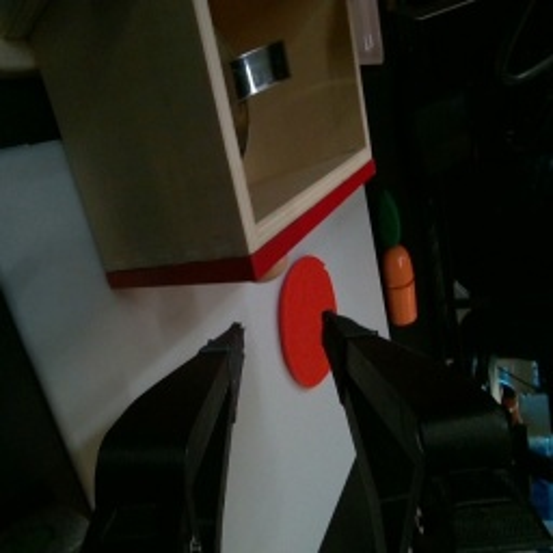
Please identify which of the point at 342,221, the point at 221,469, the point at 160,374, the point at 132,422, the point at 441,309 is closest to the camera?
the point at 132,422

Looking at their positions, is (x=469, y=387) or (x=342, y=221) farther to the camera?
(x=342, y=221)

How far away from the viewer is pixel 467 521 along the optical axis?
6.5 centimetres

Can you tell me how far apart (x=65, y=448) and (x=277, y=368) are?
127mm

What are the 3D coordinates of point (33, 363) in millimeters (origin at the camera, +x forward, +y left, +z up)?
(119, 87, -22)

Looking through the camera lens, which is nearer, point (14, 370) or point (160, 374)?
point (14, 370)

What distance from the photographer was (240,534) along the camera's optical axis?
192mm

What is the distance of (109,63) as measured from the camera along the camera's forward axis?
4.16 inches

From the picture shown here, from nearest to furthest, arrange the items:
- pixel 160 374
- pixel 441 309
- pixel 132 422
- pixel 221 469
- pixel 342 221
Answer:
pixel 132 422, pixel 221 469, pixel 160 374, pixel 342 221, pixel 441 309

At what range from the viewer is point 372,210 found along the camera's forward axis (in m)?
0.385

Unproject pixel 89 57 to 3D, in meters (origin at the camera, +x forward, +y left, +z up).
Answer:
(0.110, 0.062, 0.055)

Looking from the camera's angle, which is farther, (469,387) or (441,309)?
(441,309)

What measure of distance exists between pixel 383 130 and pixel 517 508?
1.369 ft

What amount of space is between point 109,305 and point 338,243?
215 millimetres

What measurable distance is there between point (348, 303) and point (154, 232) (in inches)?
9.17

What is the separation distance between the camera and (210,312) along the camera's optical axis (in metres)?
0.185

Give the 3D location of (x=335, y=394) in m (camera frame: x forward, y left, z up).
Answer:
(0.286, -0.048, -0.072)

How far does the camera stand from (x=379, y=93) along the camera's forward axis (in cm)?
42.8

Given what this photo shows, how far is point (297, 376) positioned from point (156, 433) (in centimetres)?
16.6

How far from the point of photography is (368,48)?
1.299 feet

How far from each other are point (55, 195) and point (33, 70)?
35mm

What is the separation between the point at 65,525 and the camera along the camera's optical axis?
0.385 feet

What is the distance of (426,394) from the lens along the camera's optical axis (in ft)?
0.261
